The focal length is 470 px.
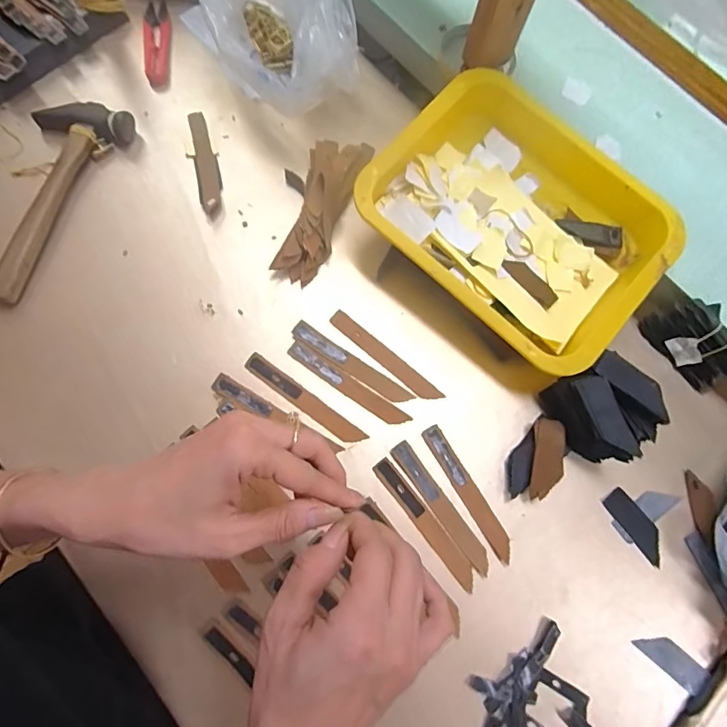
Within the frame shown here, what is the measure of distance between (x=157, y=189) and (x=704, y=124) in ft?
1.890

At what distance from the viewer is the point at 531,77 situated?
1.633 feet

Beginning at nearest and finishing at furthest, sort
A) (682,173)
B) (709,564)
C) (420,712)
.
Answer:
(420,712), (709,564), (682,173)

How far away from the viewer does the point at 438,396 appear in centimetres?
42.6

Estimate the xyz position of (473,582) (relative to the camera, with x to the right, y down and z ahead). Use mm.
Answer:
(91, 179, 382)

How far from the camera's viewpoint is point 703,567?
1.302ft

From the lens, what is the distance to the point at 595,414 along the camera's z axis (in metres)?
0.374

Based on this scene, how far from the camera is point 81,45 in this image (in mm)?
492

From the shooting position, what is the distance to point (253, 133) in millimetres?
497

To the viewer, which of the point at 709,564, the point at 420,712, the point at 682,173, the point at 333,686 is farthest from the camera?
the point at 682,173

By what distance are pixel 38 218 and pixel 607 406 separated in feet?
1.734

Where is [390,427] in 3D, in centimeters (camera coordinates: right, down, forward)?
(2.4, 5.6, 41.5)

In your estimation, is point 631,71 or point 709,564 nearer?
point 709,564

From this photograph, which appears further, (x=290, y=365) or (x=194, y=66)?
(x=194, y=66)

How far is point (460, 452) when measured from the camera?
1.347ft

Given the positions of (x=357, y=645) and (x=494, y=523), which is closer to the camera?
(x=357, y=645)

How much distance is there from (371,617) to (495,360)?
0.288 meters

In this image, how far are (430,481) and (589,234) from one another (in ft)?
0.908

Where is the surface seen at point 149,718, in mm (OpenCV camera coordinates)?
(-145, 241, 316)

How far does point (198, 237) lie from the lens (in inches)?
17.84

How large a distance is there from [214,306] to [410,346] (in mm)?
187

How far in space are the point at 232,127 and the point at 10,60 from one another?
218 millimetres

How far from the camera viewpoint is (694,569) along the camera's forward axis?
1.297 ft
